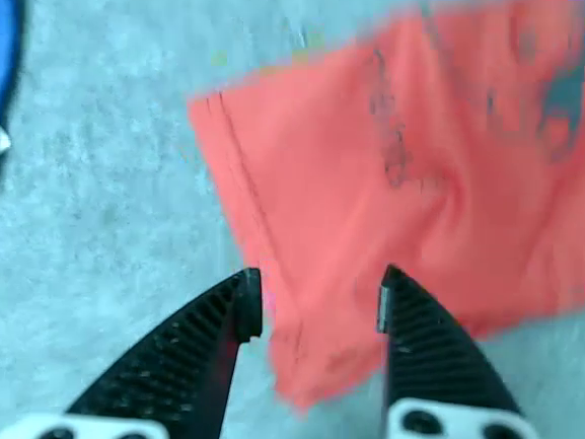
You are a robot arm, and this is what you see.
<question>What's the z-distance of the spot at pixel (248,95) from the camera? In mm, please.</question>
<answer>234 mm</answer>
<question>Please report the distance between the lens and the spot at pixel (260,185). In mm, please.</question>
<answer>235 mm</answer>
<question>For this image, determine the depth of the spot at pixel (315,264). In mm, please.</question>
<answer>236 mm</answer>
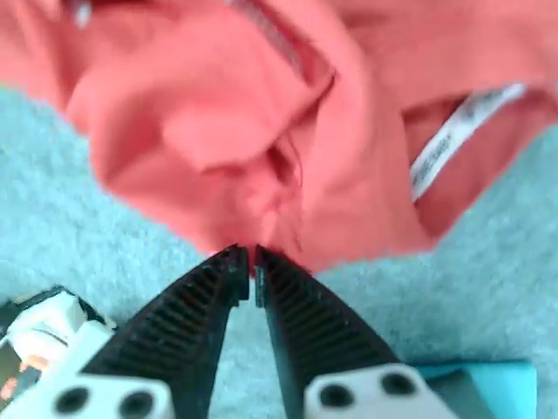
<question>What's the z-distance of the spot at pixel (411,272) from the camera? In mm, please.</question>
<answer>199 mm</answer>
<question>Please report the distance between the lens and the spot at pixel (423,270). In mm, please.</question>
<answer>197 mm</answer>
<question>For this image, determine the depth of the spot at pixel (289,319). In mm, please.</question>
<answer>99 mm</answer>
